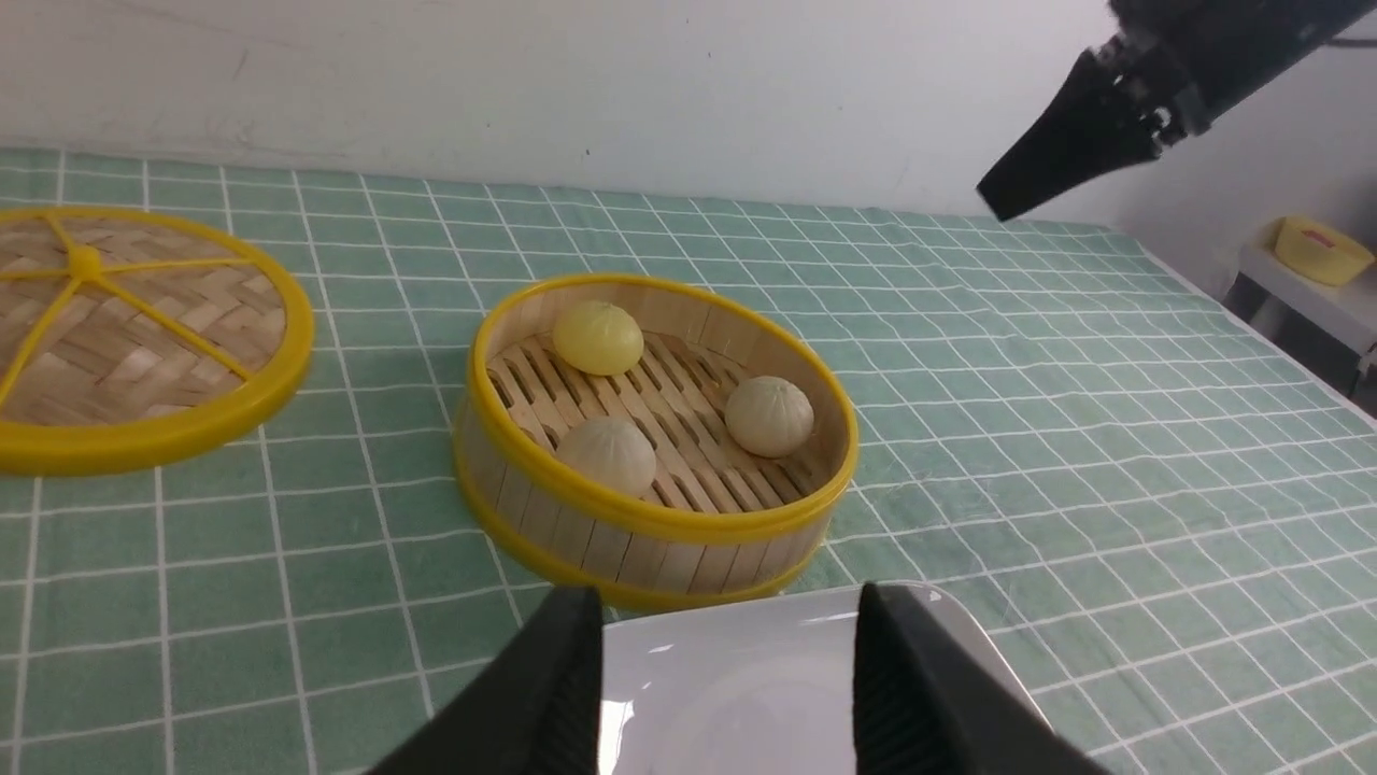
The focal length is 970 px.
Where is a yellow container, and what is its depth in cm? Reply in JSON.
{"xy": [1320, 249], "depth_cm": 122.1}
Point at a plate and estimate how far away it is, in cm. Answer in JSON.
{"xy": [733, 667], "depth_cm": 45.5}
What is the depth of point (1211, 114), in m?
0.402
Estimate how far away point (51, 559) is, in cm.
40.5
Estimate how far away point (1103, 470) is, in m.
0.716
